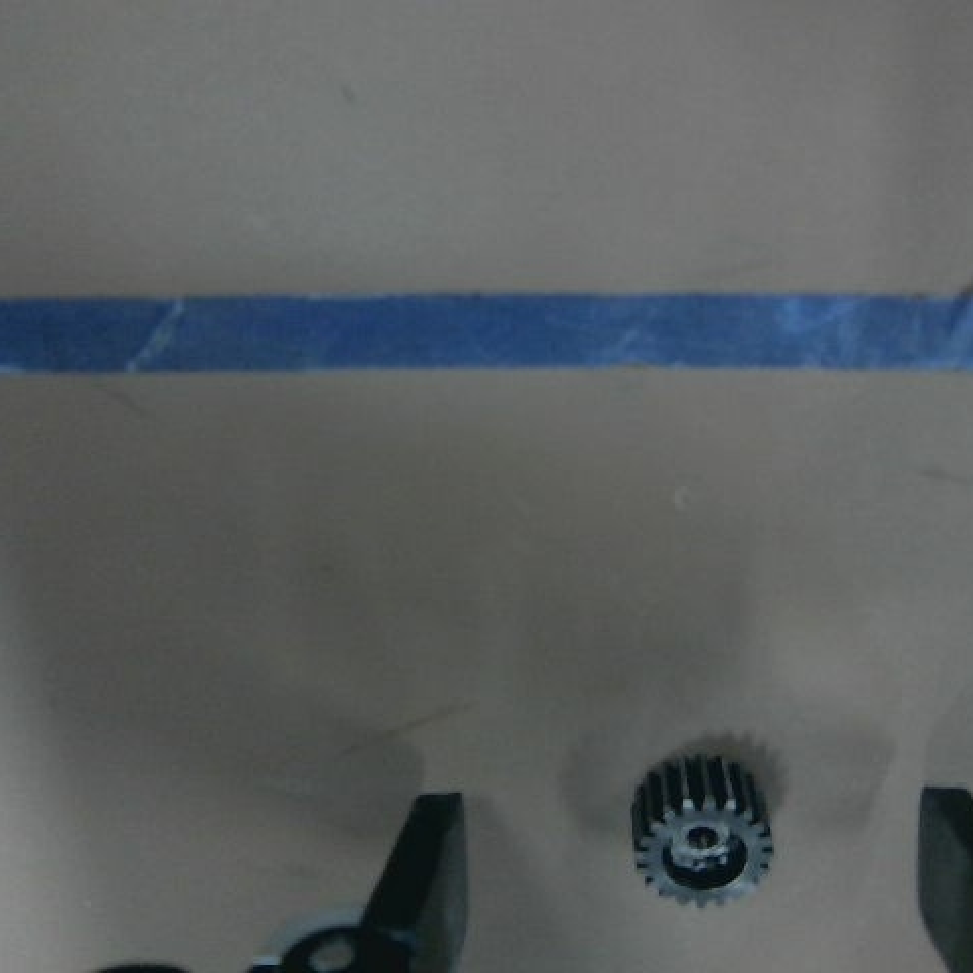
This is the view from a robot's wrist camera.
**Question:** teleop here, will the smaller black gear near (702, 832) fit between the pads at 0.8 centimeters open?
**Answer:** No.

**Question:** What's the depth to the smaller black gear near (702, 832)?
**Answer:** 150 millimeters.

